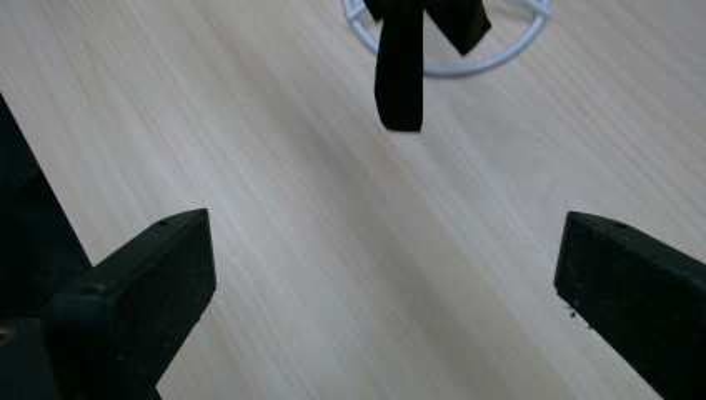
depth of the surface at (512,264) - 0.203 m.
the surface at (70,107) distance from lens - 0.244 m.
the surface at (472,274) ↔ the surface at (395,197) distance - 0.061 m.
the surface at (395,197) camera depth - 0.216 m.
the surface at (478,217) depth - 0.210 m.
